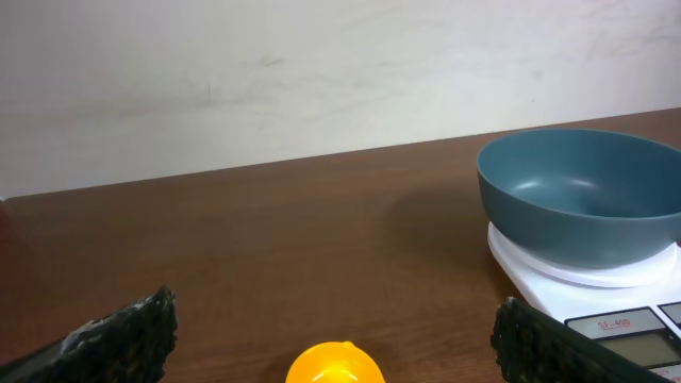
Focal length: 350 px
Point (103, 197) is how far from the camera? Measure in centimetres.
57.6 cm.
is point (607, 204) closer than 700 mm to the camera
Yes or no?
Yes.
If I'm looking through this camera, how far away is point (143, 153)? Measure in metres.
0.603 m.
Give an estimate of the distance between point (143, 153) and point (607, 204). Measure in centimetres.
67.1 cm.
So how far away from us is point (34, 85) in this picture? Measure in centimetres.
53.4 cm.
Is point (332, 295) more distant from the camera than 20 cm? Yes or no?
Yes.
